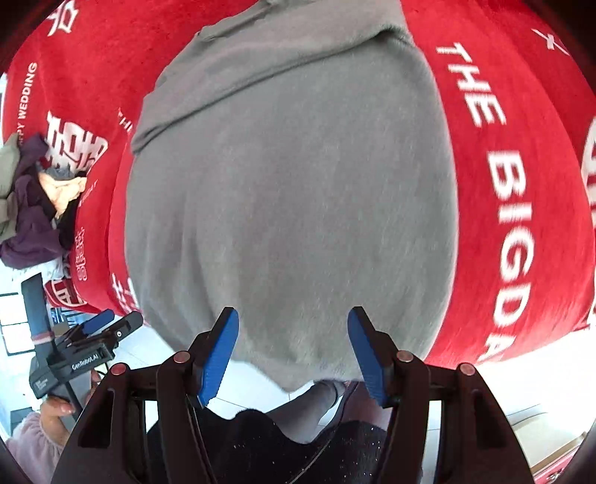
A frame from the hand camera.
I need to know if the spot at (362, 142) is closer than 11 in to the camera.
yep
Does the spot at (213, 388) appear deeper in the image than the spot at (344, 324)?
nope
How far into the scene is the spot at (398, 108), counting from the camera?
around 4.6 in
